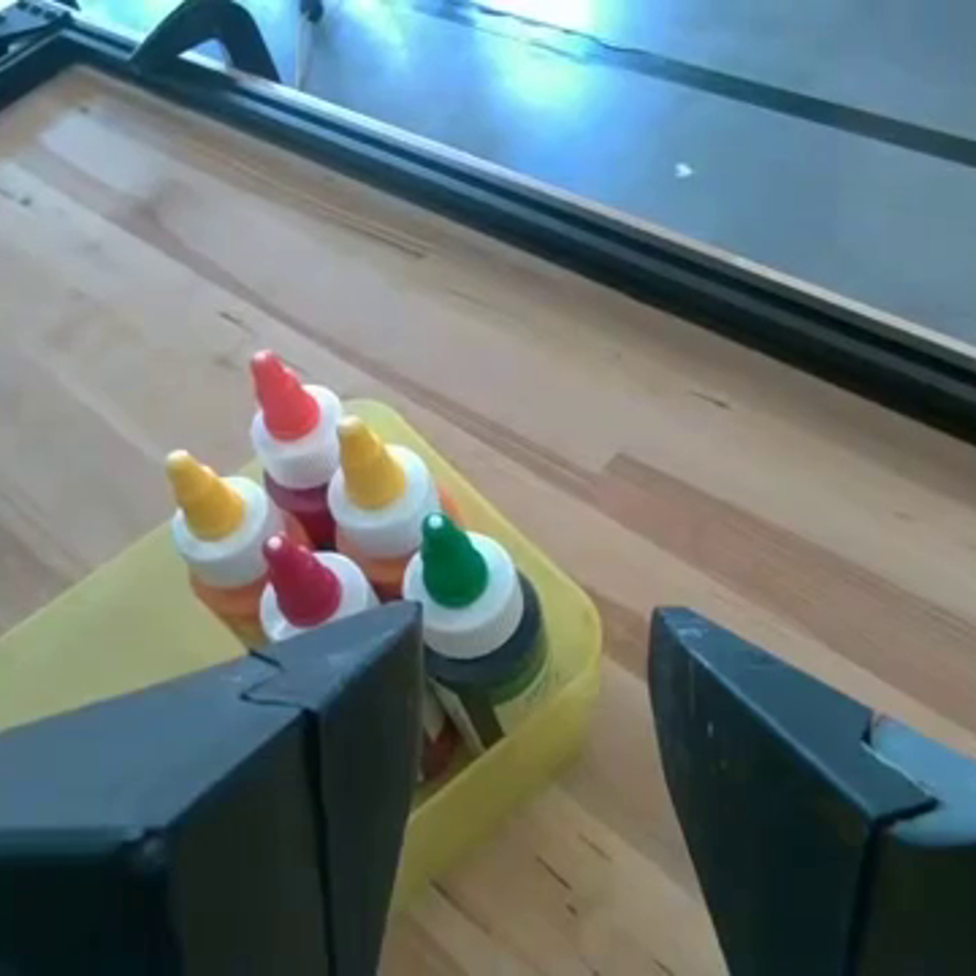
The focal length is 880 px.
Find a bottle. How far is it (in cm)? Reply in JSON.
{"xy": [486, 662], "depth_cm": 21.8}
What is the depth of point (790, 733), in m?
0.071
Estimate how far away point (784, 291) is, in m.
0.353
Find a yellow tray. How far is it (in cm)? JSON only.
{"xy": [126, 633], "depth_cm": 31.9}
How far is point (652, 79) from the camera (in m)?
1.934
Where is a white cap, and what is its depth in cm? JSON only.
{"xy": [226, 565], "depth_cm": 23.0}
